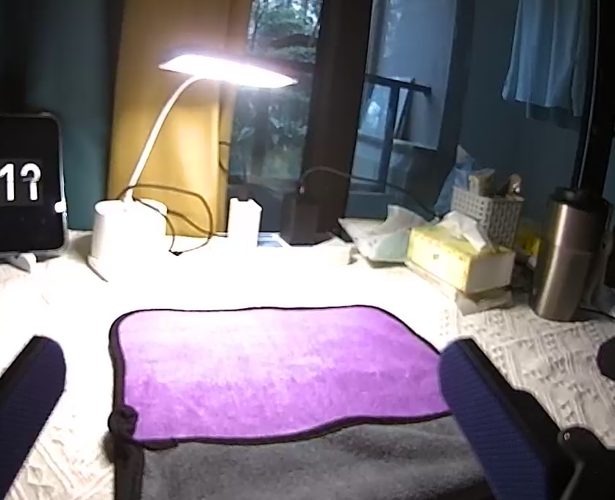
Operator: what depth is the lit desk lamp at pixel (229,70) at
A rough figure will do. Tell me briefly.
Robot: I'd estimate 40 cm.
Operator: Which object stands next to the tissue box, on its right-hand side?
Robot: A metallic tumbler with a dark lid stands next to the tissue box.
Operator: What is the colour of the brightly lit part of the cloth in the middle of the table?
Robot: Purple
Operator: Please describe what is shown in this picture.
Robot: The picture shows a purple and dark grey cloth lying on a table with a white covering, with a lit lamp, a digital clock display, a tissue box and a tumbler behind it, and two gripper fingers in the foreground.
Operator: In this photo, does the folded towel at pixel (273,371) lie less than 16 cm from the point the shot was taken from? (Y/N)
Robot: N
